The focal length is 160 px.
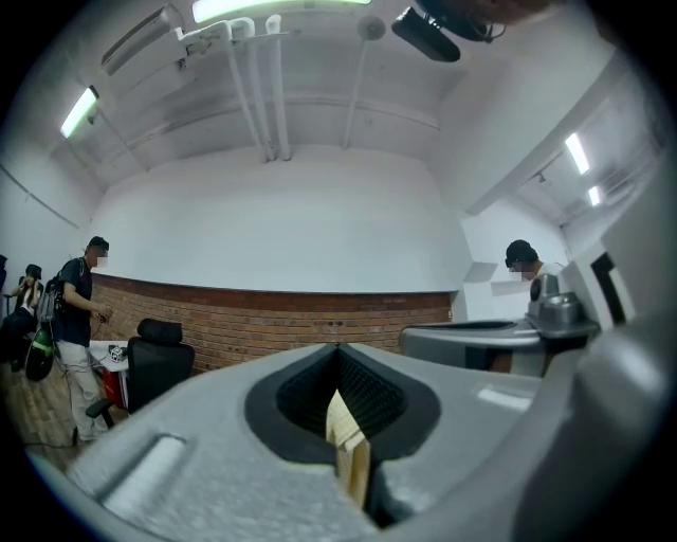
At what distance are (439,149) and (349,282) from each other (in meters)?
1.895

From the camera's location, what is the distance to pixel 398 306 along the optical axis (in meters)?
1.279

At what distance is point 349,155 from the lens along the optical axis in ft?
5.228

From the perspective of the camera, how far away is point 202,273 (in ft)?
3.479

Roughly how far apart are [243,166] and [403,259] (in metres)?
1.874

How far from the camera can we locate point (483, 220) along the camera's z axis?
4.221ft

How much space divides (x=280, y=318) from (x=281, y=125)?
167.4cm

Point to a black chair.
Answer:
(159, 360)

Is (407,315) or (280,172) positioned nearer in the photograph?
(407,315)

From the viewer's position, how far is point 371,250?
1.267m

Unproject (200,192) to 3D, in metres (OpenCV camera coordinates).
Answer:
(-1.447, -0.795, 1.266)

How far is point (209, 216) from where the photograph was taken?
3.941ft

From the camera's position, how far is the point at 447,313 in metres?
1.310

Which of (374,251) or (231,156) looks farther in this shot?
(231,156)

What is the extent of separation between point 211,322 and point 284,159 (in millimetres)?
1713

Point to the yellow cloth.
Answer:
[350,454]

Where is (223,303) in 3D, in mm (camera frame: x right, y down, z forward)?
(-939, 290, 1125)

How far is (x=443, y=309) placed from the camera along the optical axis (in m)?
1.318

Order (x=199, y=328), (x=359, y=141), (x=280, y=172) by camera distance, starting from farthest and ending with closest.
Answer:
(x=359, y=141) > (x=280, y=172) > (x=199, y=328)
